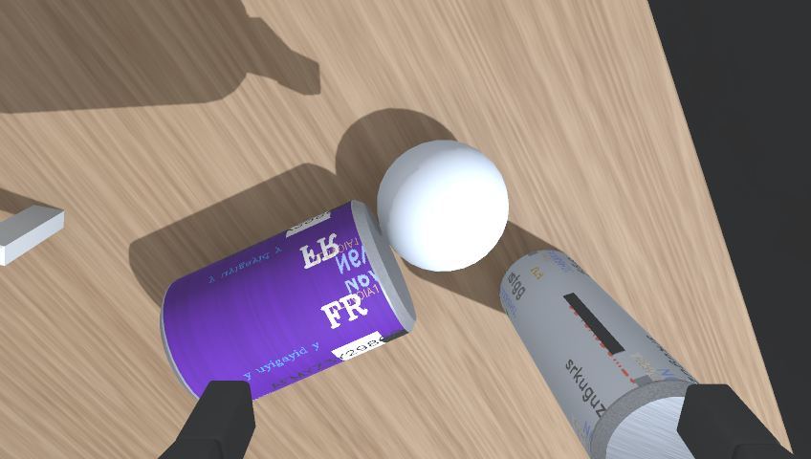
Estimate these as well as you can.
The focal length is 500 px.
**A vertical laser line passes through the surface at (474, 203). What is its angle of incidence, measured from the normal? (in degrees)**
24

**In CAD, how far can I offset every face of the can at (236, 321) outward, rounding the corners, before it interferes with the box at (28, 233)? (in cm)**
7

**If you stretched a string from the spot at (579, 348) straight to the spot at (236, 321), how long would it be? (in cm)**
15

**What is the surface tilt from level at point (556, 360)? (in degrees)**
90

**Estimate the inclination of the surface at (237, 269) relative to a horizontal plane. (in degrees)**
70

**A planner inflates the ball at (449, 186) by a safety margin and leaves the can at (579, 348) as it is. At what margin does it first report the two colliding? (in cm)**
4

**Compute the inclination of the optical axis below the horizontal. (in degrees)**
68

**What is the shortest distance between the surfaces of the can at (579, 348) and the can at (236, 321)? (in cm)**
6

